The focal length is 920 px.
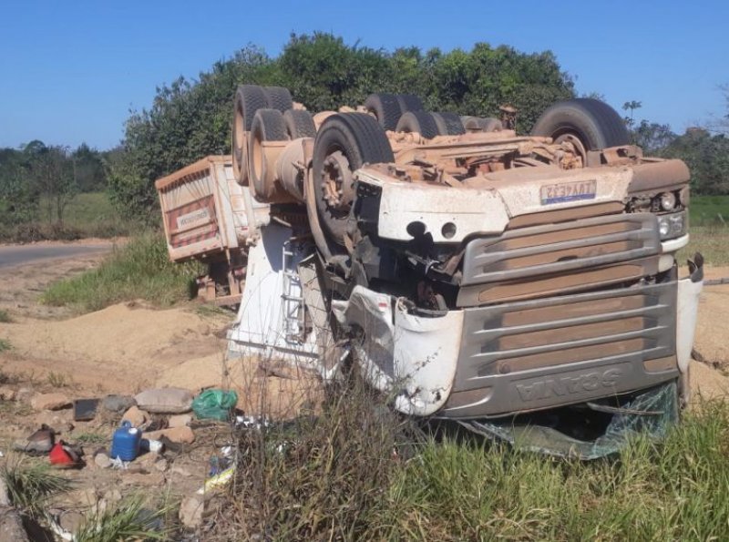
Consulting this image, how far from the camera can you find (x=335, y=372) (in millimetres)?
4473

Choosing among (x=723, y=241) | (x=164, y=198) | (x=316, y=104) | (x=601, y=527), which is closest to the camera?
(x=601, y=527)

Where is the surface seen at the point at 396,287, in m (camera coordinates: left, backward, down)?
(-0.18, -5.03, 0.09)

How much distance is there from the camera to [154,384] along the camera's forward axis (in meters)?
7.95

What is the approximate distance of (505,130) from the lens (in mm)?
7070

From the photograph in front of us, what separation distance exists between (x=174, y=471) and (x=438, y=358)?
1.77 meters

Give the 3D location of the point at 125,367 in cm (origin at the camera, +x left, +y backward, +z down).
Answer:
(229, -881, 93)

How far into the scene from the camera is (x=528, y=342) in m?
4.66

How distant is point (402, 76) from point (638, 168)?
60.4ft

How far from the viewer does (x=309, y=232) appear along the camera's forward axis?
7.58 m

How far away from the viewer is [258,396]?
13.9ft

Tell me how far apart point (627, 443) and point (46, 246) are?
2217 centimetres

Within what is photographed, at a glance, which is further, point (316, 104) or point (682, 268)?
point (316, 104)

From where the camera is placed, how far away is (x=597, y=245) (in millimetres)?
4754

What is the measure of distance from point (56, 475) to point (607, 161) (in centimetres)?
367

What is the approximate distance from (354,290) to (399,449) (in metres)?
1.04

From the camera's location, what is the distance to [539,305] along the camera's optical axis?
4.64 meters

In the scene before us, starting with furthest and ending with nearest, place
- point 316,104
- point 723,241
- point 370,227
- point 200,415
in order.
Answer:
point 316,104 > point 723,241 > point 200,415 > point 370,227

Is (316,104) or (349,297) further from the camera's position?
(316,104)

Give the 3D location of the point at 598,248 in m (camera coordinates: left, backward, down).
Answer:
(-1.21, -4.75, -0.12)

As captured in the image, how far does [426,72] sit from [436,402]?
66.0 feet

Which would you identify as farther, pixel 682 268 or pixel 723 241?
pixel 723 241

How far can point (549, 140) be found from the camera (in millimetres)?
6219
